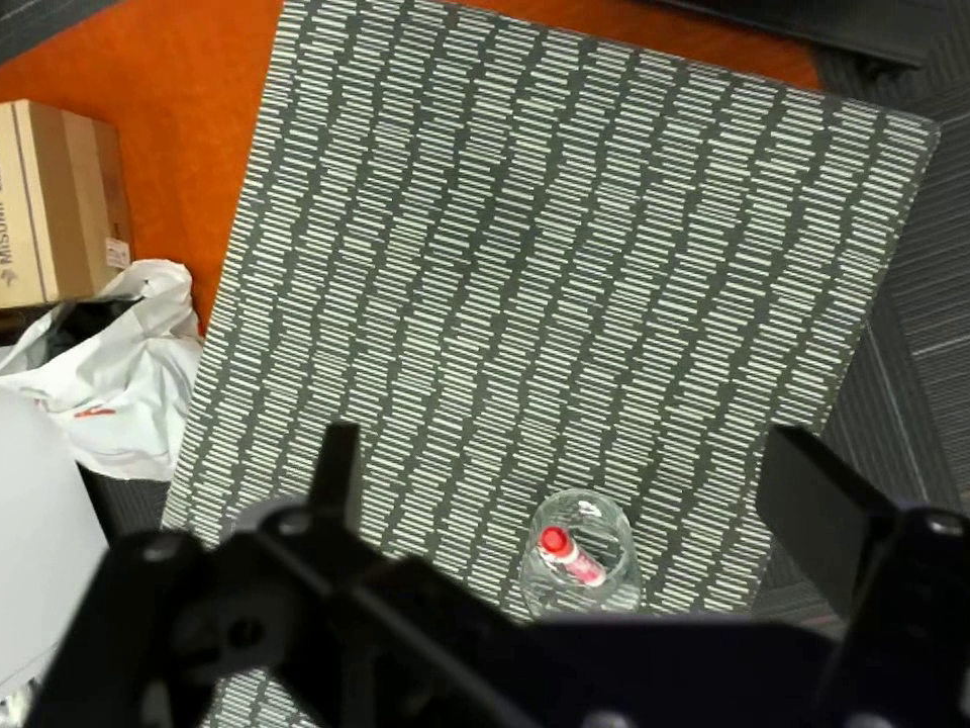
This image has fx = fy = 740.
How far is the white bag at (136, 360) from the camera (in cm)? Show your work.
True span ≈ 28.7 cm
Opposite edges: (67, 438), (190, 301)
Span in pixels = √((190 − 67)² + (438 − 301)²) = 184 px
Depth = focal length × true span ÷ span in pixels = 740 × 28.7 ÷ 184 = 115.4 cm
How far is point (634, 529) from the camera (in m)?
0.569
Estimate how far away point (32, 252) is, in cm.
106.0
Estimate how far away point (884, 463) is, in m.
1.063
